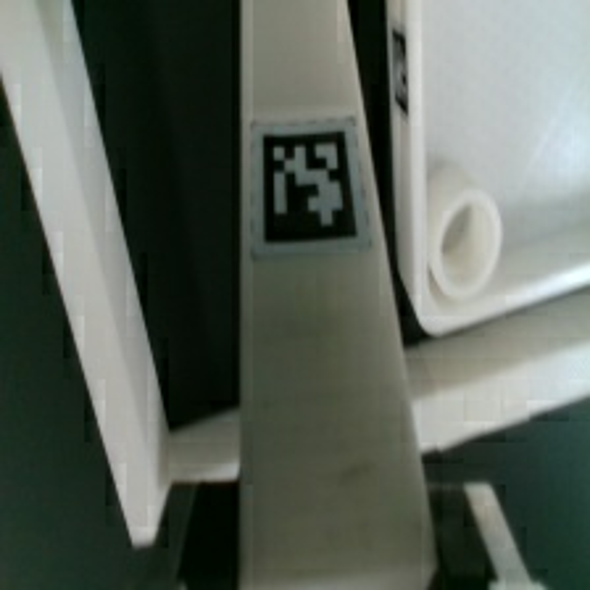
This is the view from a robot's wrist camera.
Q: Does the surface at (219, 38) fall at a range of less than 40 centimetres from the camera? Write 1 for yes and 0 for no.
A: 1
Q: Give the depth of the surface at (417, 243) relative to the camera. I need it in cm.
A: 20.0 centimetres.
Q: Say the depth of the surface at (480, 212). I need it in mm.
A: 206 millimetres.
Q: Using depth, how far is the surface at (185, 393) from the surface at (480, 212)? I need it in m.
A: 0.167 metres.
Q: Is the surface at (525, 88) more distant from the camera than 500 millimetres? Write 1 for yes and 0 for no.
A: 0
